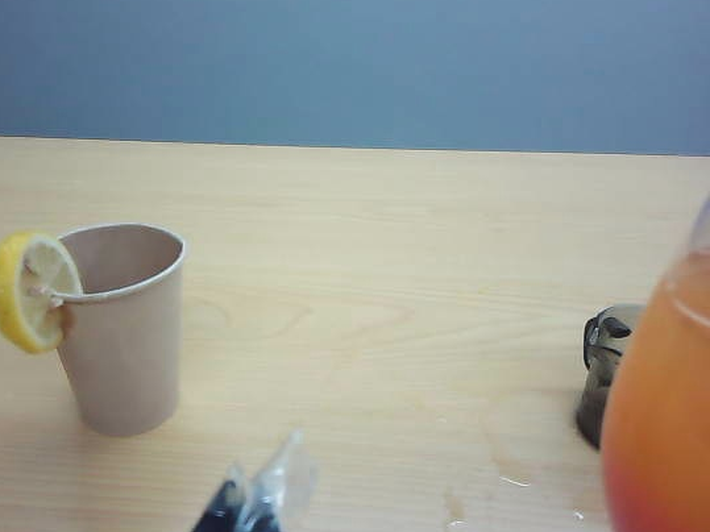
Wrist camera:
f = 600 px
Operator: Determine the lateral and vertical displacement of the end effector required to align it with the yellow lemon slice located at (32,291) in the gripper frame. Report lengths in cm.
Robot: left: 10.4 cm / down: 5.2 cm
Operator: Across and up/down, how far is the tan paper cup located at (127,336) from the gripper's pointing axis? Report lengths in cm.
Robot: left: 7.3 cm / down: 8.5 cm
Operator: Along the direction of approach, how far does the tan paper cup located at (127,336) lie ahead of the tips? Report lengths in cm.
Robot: 16.3 cm
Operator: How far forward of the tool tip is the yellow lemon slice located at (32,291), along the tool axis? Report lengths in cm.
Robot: 14.9 cm
